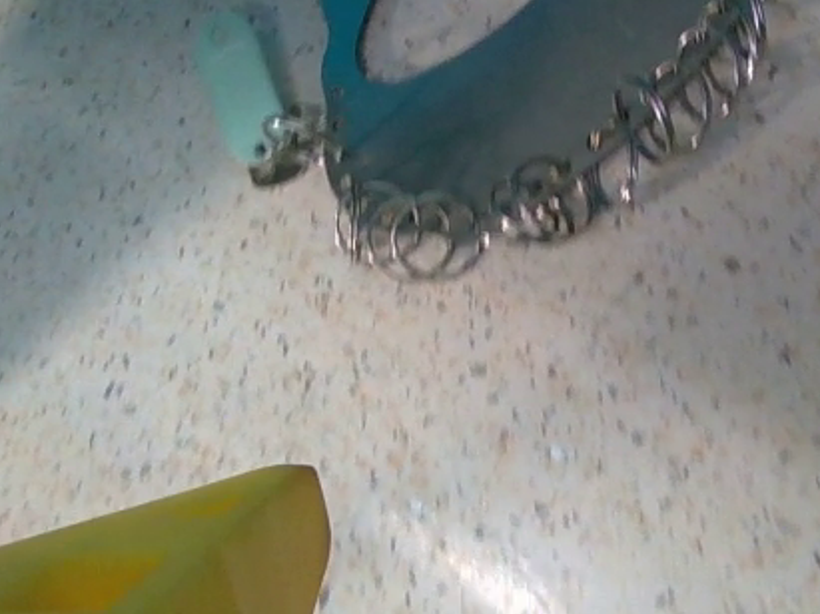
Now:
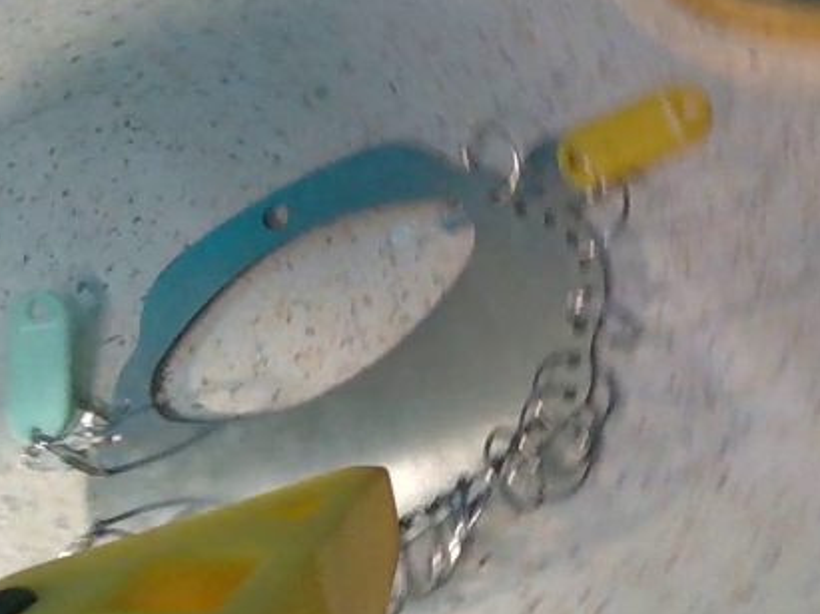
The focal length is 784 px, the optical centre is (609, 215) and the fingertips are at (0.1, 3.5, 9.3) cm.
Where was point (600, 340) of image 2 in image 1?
out of view
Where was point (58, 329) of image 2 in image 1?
[248, 46]
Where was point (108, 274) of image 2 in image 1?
out of view
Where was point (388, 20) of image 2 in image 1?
out of view
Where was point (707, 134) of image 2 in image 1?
out of view
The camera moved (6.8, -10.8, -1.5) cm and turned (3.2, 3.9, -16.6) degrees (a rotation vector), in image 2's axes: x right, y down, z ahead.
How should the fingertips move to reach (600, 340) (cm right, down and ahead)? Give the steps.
Same point in image 1: out of view, so can't triangulate
Estimated depth: about 22.5 cm
Right of the camera = (x - centre x) * depth / focal length = (600 - 609) * 22.5 / 784 = -0.3 cm
Down from the camera = (y - centre y) * depth / focal length = (340 - 215) * 22.5 / 784 = 3.6 cm
From the fingertips = (right, down, depth) - fingertips = (-0.3, 3.6, 22.5) - (0.1, 3.5, 9.3) = (-0.4, 0.1, 13.2) cm
Would the fingertips close on that exact spot? no
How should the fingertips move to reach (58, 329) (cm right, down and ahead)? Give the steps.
Same point in image 1: (248, 46)
Lens distortion: small
With the camera's turn undone = (248, 46) rotated by (-3.2, -3.9, 16.6) degrees = (247, -19)
Parallax in y = -19 - 329 = -348 px
Pixels from centre = -19 - 215 = -234 px
Depth = (focal length * move down - pixels from centre * move ahead) / parallax = (784 * (-10.8) - (-234) * (-1.5)) / (-348) = (-8467.2 - 351) / (-348) = -8818.2 / (-348) = 25.3 cm
Right of the camera: about -18.0 cm
Down from the camera: about 3.8 cm
From the fingertips = (right, down, depth) - fingertips = (-18.0, 3.8, 25.3) - (0.1, 3.5, 9.3) = (-18.1, 0.3, 16.0) cm
Would the fingertips close on that exact spot? no
